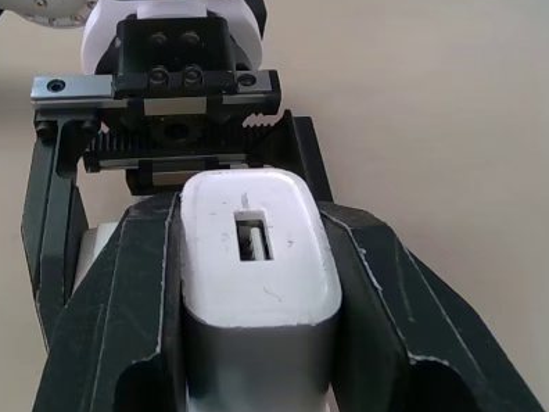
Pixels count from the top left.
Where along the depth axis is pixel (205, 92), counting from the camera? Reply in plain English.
Somewhere near 15.2 centimetres.
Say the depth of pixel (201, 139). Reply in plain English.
About 17.1 centimetres from the camera.
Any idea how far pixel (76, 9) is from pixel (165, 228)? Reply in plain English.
About 19.6 centimetres apart.
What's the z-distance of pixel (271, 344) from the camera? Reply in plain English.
It's 7.2 centimetres away.
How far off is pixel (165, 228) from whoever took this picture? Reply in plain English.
Roughly 7.9 centimetres from the viewpoint.
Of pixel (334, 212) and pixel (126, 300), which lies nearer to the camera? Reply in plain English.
Pretty sure it's pixel (126, 300).
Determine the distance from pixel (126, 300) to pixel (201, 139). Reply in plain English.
That's roughly 11.2 centimetres.
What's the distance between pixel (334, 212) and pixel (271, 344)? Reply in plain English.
About 2.7 centimetres, straight-line.
